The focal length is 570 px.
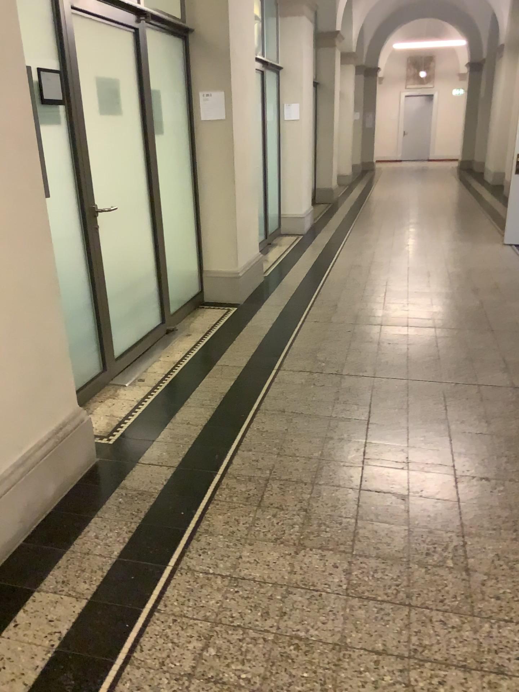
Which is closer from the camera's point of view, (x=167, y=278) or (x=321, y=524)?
(x=321, y=524)

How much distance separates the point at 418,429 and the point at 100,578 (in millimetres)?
1697

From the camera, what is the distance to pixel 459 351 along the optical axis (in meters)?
3.88

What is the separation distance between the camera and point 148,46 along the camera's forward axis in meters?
3.85

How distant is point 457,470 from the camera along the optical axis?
8.45 ft

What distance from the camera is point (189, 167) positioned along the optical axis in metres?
4.86

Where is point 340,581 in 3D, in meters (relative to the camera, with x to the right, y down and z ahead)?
(0.28, 0.84, 1.97)

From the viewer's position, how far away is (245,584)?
1.97 meters

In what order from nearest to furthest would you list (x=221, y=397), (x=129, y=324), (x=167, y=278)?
(x=221, y=397), (x=129, y=324), (x=167, y=278)

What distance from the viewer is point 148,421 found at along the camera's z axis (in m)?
3.08

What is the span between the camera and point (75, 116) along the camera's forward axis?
9.68 ft

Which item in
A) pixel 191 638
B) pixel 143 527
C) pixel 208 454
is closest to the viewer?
pixel 191 638

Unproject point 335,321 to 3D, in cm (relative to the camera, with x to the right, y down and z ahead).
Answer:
(61, -13, 455)

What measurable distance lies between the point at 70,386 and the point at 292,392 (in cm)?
132

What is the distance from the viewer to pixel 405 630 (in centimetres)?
178

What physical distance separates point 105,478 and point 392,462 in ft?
4.31

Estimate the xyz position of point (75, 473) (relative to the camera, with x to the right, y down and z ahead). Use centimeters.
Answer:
(-82, 60, 257)

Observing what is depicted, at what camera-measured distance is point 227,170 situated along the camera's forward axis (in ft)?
15.8

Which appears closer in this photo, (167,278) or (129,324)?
(129,324)

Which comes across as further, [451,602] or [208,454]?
[208,454]

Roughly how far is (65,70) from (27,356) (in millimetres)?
1523

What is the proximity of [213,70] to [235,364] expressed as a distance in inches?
96.5

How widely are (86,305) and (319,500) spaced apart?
1.77 metres
